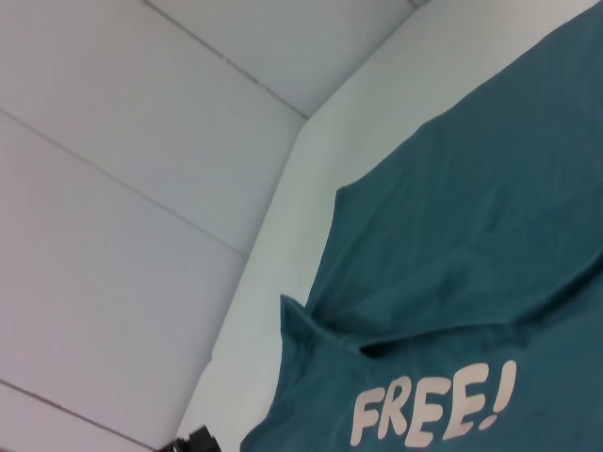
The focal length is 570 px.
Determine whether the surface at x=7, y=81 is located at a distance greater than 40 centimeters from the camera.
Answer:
yes
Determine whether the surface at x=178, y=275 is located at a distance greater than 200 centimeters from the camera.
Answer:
no
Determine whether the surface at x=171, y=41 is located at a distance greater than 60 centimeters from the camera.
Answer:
yes
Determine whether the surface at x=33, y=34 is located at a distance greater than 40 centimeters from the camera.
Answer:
yes
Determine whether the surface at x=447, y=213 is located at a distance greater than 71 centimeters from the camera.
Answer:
no
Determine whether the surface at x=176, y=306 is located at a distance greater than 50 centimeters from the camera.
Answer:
yes
